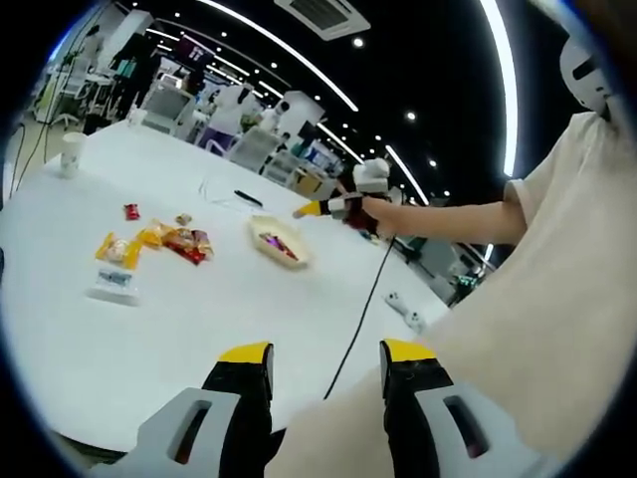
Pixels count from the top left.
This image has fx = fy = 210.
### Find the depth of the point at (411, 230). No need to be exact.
~37 centimetres

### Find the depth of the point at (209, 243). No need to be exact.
~36 centimetres

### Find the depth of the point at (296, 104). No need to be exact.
~459 centimetres

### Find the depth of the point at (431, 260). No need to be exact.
~486 centimetres

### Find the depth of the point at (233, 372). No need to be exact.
~7 centimetres

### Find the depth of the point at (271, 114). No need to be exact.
~347 centimetres

